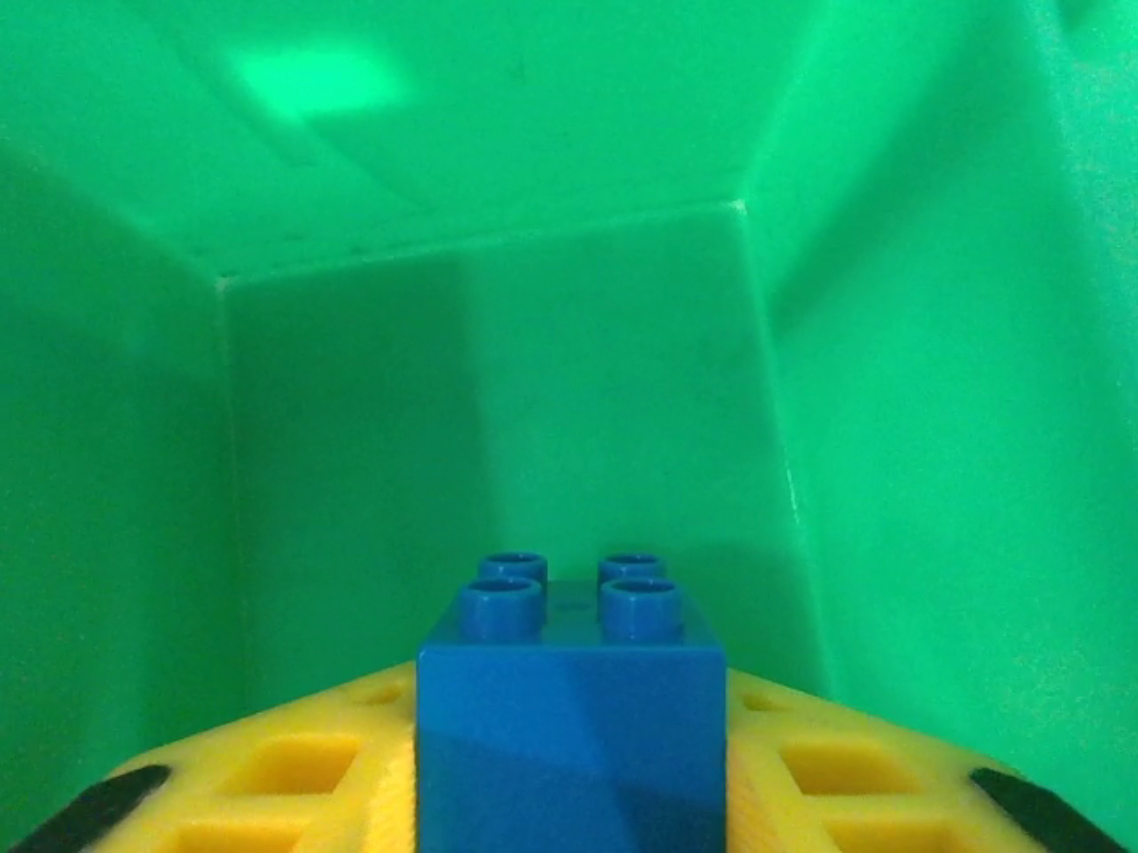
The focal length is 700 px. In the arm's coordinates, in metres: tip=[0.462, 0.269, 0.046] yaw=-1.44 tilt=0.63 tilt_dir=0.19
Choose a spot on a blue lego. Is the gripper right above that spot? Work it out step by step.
Blue lego: at (569, 711)
Spot straight below the gripper: (573, 702)
Gap right in the picture ≈ 0.002 m
Gap up in the picture ≈ 0.004 m
Picture right, in the arm's axes = (cos(yaw), sin(yaw)) = (cos(-1.44), sin(-1.44)) = (0.130, -0.991)
Picture up, in the arm's axes = (-sin(yaw), cos(yaw)) = (0.991, 0.130)
Move = gap right · picture right + gap up · picture up = 0.002 · (0.130, -0.991) + 0.004 · (0.991, 0.130) = (0.004, -0.001) m
New position = tip + move = (0.462, 0.269) + (0.004, -0.001) = (0.466, 0.268) m
Distance to move = √(0.004² + (-0.001)²) = 0.004 m
Lined up (within 0.02 m)? 0.004 < 0.02, so yes
